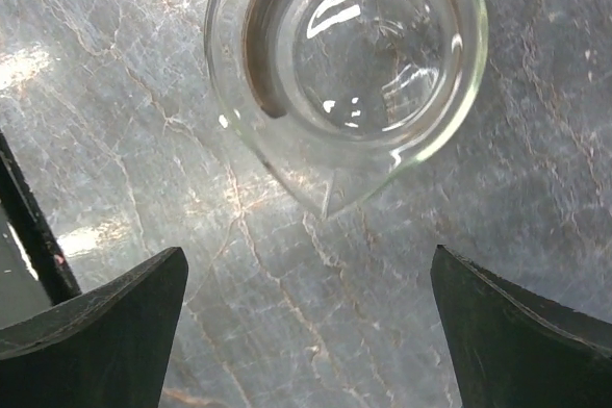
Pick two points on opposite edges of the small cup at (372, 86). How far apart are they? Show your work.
Physical span: about 14.5 cm
Endpoints: (212, 86), (478, 86)
Span in the image = 478 - 212 = 266 px
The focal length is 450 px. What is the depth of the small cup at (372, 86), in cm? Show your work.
Distance from the camera = focal length * physical span / span in the image = 450 * 14.5 / 266 = 24.5 cm
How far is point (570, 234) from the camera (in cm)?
24.7
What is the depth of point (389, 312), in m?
0.281
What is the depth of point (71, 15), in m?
0.260
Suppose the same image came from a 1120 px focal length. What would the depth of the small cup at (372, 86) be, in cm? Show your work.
Distance from the camera = focal length * physical span / span in the image = 1120 * 14.5 / 266 = 61.1 cm
